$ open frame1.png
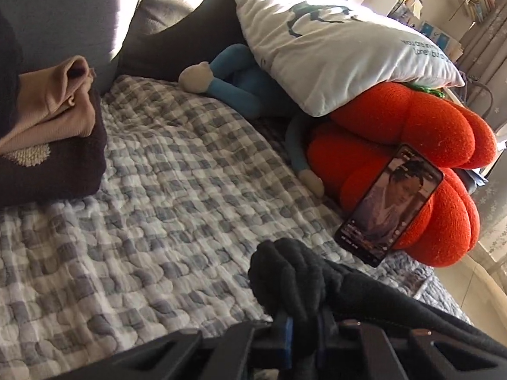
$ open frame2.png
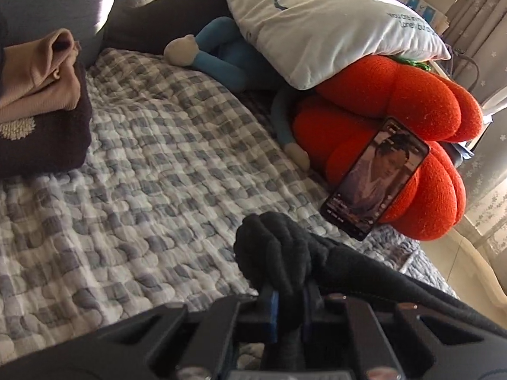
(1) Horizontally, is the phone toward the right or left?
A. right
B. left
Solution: A
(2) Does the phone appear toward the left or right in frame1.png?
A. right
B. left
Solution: A
